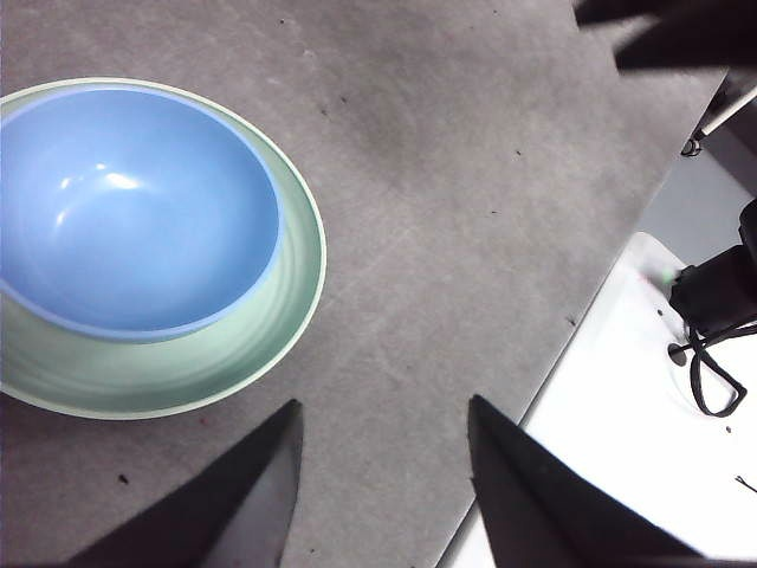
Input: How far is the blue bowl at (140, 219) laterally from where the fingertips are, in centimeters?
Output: Close to 13.4 centimeters to the left.
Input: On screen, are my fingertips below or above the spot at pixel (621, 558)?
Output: In the 2D image, the fingertips are above the spot at pixel (621, 558).
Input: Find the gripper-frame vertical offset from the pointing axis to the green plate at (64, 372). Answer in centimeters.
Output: The gripper should go 5.0 centimeters down.
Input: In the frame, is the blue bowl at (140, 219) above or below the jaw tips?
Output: The blue bowl at (140, 219) appears above the jaw tips in the frame.
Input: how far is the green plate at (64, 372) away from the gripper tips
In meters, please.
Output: Something like 0.186 meters.
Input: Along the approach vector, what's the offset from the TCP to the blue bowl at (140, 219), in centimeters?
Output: 17.9 centimeters forward.
